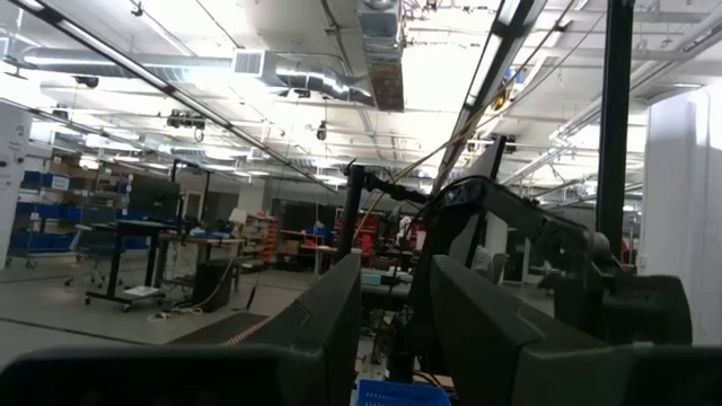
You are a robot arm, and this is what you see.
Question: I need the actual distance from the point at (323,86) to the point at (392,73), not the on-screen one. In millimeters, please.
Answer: Estimated: 700 mm.

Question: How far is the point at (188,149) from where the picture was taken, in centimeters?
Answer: Approximately 484.9 cm.

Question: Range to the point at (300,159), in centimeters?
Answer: It's roughly 491.7 cm from the lens.

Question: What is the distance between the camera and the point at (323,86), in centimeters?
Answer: Depth: 283.9 cm.

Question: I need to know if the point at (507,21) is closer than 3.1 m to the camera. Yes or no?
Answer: Yes

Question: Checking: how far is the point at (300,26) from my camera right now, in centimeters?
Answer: It's about 262.1 cm away.

